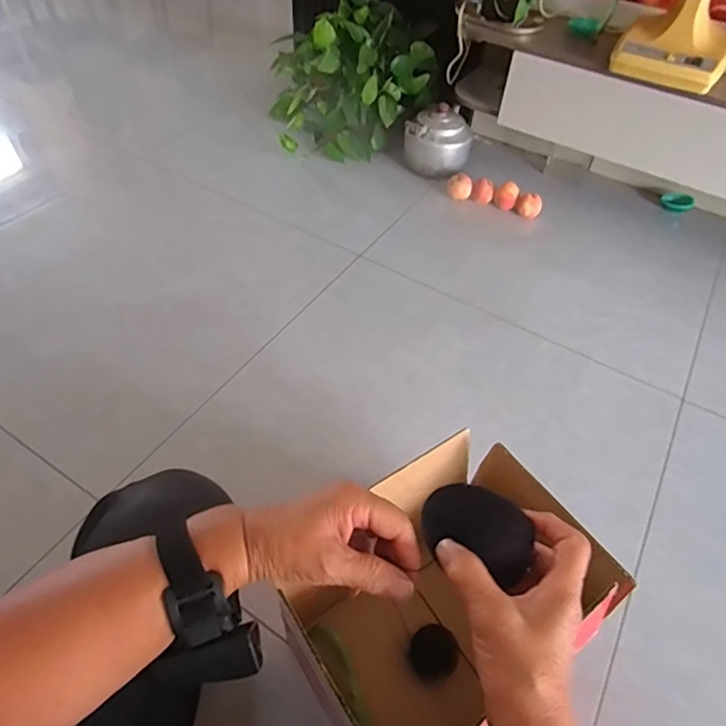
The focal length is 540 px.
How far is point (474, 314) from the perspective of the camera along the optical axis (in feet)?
3.923

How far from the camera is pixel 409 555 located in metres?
0.368

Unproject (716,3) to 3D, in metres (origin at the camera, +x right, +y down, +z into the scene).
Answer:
(0.826, -0.838, 1.207)

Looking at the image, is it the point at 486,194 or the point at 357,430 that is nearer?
the point at 357,430

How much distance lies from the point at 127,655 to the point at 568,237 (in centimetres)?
140.0

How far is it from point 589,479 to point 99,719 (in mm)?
870

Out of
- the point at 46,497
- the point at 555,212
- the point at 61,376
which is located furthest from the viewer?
the point at 555,212

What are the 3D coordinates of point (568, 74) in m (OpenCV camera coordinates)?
(0.528, -0.741, 1.340)

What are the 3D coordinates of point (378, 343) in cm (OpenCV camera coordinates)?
(3.5, -4.3, 115.1)

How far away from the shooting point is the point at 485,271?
1.359m

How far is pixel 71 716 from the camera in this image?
1.082 ft

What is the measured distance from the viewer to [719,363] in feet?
3.924

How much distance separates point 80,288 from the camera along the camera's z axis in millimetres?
1212

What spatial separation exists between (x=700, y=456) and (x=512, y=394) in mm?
367

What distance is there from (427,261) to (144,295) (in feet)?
2.252

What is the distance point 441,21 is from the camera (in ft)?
5.215

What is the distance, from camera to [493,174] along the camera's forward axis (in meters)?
1.729

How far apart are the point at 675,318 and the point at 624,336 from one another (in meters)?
0.155

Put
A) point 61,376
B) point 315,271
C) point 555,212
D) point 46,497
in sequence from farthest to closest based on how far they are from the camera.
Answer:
1. point 555,212
2. point 315,271
3. point 61,376
4. point 46,497

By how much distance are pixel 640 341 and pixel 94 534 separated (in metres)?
1.178

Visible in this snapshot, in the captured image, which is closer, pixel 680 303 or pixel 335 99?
pixel 680 303

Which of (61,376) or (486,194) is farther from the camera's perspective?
(486,194)

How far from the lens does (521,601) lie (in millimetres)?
342
